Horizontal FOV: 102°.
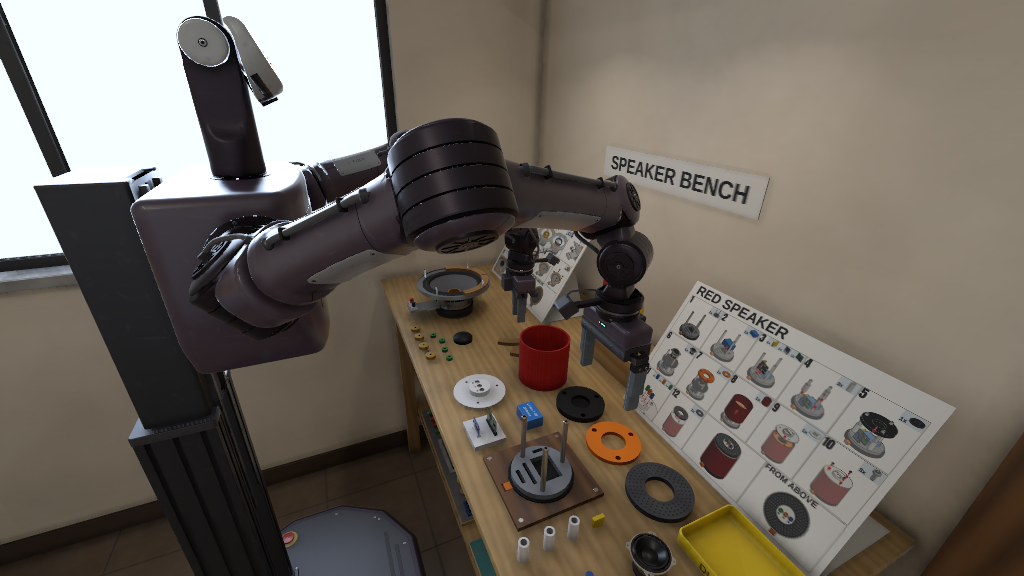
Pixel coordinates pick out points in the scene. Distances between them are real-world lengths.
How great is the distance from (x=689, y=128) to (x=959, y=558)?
2.733 feet

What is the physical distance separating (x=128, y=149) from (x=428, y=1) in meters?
0.921

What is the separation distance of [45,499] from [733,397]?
2.020 metres

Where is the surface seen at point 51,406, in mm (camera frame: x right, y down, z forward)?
(-1358, 349, 1232)

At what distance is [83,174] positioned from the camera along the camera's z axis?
558mm

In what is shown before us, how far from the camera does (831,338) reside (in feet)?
2.353

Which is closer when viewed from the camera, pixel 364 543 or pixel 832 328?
pixel 832 328

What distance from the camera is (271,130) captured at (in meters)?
1.244

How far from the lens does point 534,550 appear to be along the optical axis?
24.36 inches

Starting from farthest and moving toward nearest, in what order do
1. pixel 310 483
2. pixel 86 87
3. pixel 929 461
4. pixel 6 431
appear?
pixel 310 483
pixel 6 431
pixel 86 87
pixel 929 461

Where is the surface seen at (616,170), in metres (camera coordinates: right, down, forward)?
(0.289, -0.325, 1.157)

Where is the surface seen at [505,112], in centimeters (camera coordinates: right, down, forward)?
(-2.2, -60.5, 144.0)

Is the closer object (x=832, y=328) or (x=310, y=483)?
(x=832, y=328)

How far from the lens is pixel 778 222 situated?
2.524 ft

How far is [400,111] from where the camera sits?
1.303 m

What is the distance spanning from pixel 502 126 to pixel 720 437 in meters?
1.166

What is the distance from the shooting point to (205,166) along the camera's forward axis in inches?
27.02

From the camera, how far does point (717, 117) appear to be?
85.0 centimetres

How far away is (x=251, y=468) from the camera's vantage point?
854mm

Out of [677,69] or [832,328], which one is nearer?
[832,328]

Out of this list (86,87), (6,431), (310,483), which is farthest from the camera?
(310,483)

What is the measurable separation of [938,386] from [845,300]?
0.533ft

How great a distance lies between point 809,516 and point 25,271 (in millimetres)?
1835
